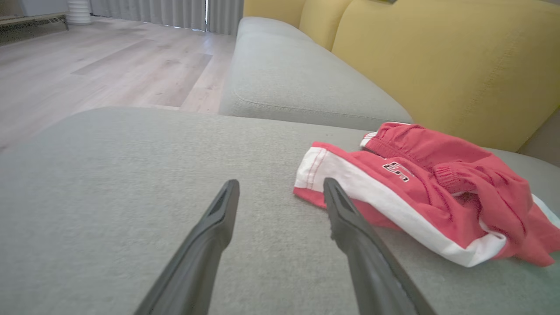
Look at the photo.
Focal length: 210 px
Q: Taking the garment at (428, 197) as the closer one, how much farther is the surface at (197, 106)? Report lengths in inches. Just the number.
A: 37.8
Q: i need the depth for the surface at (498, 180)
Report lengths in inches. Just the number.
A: 7.4
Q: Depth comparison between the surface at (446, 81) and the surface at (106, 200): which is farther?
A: surface at (446, 81)
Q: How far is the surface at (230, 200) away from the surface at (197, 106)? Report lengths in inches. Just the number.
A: 47.1
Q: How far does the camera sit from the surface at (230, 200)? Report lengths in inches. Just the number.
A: 3.6
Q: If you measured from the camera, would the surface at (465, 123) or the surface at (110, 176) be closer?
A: surface at (110, 176)
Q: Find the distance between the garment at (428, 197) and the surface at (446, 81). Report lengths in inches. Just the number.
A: 22.2
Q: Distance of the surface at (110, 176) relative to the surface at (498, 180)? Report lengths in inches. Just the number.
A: 14.4
